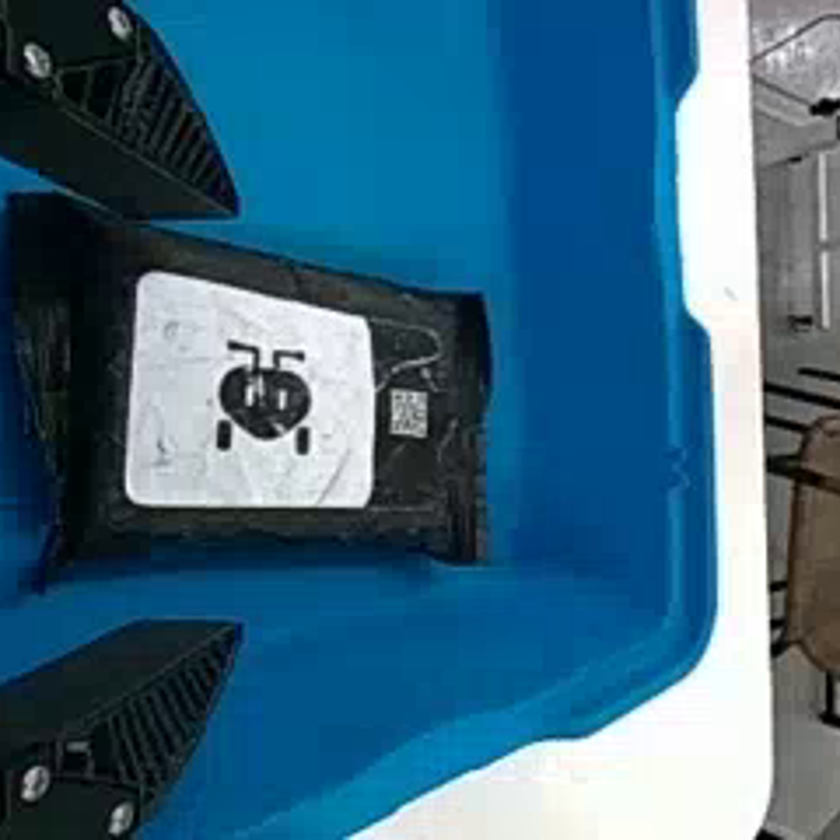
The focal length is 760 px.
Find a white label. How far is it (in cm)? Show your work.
Pixel: (250, 376)
Opposite edges: (132, 389), (374, 399)
Apparent size = √((374 - 132)² + (399 - 389)²) = 242 px
True size ≈ 6.8 cm
Depth = focal length · true size / apparent size = 760 · 6.8 / 242 = 21.4 cm
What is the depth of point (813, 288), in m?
2.121
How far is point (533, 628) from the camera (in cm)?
25.9
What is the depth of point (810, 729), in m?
2.271
